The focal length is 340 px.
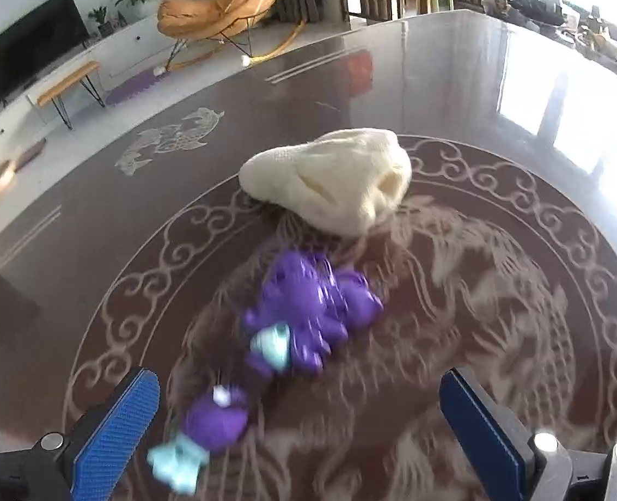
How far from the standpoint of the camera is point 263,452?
0.381ft

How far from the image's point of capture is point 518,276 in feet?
0.476

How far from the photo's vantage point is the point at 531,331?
12.7cm

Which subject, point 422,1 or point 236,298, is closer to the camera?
point 236,298

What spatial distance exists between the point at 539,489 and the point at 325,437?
8.8cm

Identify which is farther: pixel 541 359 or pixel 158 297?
pixel 158 297

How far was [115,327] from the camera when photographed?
0.160m

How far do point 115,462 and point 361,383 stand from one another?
0.097m

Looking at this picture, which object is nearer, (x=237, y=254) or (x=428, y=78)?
(x=237, y=254)

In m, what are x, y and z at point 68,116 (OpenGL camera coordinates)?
(-1.610, 0.947, -1.718)

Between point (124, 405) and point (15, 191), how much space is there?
6.870 ft

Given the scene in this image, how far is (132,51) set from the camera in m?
1.787

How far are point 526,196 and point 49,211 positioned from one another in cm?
38.6

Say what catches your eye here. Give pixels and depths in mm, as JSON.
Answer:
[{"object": "purple toy", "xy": [300, 316], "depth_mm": 133}]

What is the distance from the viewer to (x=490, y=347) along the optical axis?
12.7 cm

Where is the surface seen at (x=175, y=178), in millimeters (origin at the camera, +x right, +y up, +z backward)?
(-98, 54, -231)

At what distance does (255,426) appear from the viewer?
0.124 meters

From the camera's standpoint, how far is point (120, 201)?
0.744 feet
